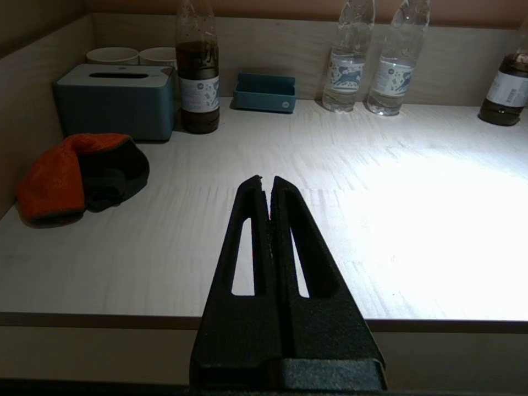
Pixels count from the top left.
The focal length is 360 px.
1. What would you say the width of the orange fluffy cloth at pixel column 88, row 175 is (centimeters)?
8.7 centimeters
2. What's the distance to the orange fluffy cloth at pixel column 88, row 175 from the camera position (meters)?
0.425 meters
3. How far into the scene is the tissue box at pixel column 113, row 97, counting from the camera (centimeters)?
50.3 centimeters
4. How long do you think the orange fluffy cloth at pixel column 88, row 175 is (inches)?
6.1 inches
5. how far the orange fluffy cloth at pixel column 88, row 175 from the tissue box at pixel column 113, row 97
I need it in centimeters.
14.1 centimeters
